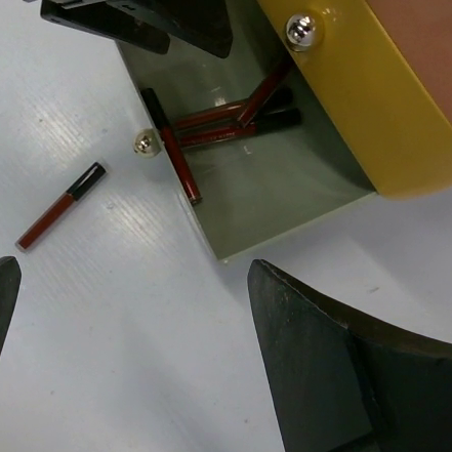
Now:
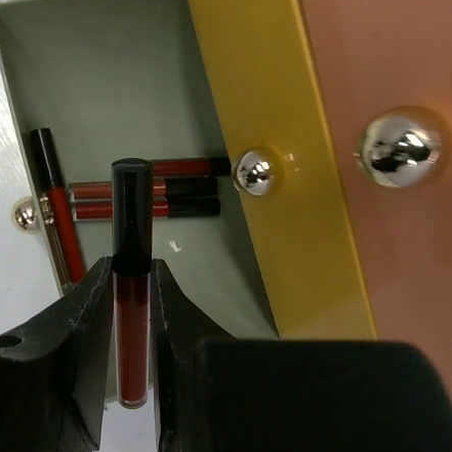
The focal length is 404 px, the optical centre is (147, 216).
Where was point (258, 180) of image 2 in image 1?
[304, 33]
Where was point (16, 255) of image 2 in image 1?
[143, 197]
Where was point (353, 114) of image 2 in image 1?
out of view
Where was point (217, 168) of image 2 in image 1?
[291, 89]
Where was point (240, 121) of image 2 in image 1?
[285, 10]
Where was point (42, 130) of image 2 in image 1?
[148, 89]
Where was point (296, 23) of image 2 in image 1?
out of view
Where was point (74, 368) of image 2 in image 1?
on the gripper
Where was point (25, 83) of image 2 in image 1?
[130, 55]
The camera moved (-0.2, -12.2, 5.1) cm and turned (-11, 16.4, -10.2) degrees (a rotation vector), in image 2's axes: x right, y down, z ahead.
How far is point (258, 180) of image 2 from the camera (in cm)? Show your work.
Match in image 1: (304, 33)
Lens distortion: small
Corrected for the turn = (304, 33) rotated by (11, -16.4, 10.2) degrees = (227, -28)
Parallax in y = -28 - 180 = -208 px
Pixels from centre = -28 - 216 = -244 px
Depth = (focal length * move down - pixels from centre * move ahead) / parallax = (404 * (-12.2) - (-244) * 5.1) / (-208) = (-4928.8 - (-1244.4)) / (-208) = -3684.4 / (-208) = 17.7 cm
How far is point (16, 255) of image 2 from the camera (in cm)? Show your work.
Match in image 1: (143, 197)
Lens distortion: small
Corrected for the turn = (143, 197) rotated by (11, -16.4, 10.2) degrees = (33, 103)
Parallax in y = 103 - 255 = -152 px
Pixels from centre = 103 - 216 = -113 px
Depth = (focal length * move down - pixels from centre * move ahead) / parallax = (404 * (-12.2) - (-113) * 5.1) / (-152) = (-4928.8 - (-576.3)) / (-152) = -4352.5 / (-152) = 28.6 cm
